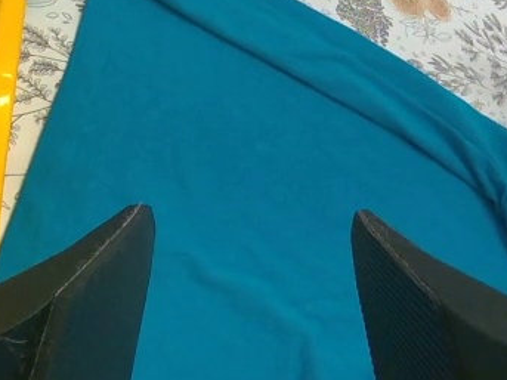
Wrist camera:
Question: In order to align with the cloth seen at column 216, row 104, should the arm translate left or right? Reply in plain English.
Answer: Relative to the end effector, the cloth seen at column 216, row 104 falls on the left.

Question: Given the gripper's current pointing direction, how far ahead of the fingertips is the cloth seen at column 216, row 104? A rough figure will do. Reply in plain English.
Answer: In the pointing direction, the distance still to close between the jaws and the cloth seen at column 216, row 104 is 7 inches.

